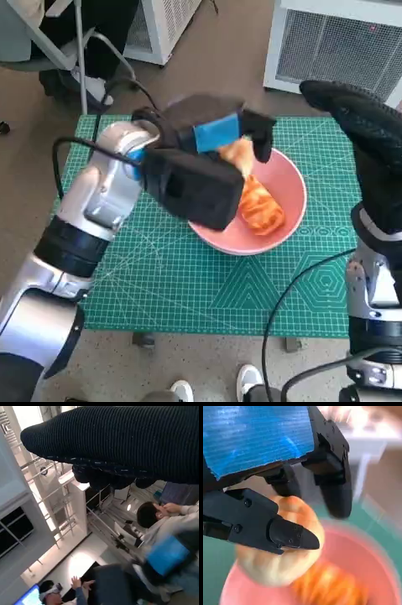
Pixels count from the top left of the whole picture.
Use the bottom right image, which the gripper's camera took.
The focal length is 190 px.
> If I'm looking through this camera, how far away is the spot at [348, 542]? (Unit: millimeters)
263 mm.
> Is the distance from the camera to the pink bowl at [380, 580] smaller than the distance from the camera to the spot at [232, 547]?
Yes.
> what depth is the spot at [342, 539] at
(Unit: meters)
0.267 m.
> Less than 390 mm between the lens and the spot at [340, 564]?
Yes.
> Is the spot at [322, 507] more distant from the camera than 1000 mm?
No.
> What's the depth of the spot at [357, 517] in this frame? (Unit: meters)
0.424 m.
